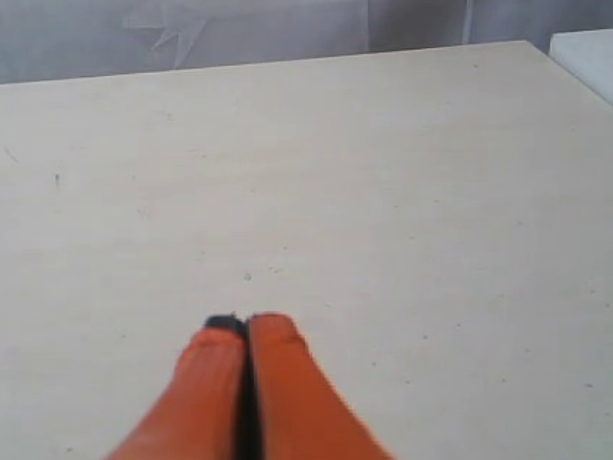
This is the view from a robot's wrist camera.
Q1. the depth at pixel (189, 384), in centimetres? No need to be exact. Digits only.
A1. 9

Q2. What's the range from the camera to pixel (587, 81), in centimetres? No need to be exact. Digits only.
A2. 64

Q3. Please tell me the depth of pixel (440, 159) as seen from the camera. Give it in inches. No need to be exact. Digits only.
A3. 21

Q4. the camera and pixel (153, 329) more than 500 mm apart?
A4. No

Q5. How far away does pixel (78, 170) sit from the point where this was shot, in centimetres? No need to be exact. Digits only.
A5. 52

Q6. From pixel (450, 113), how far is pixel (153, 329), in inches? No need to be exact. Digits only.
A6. 13

